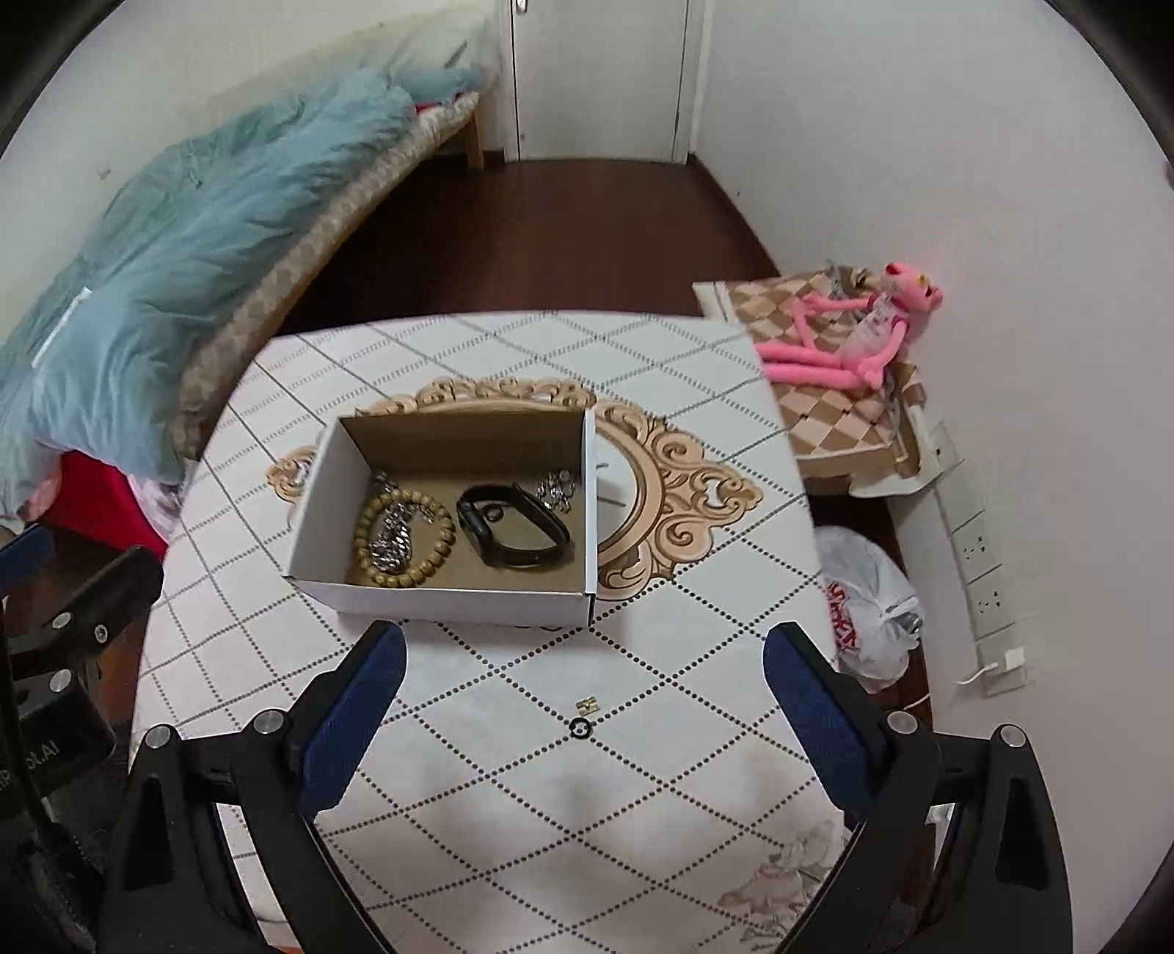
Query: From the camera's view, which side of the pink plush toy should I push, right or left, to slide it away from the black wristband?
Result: Left
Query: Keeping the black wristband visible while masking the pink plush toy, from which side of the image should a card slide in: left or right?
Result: Right
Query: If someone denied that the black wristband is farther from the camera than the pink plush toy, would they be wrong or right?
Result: Right
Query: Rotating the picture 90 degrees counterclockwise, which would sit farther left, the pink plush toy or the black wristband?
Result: The pink plush toy
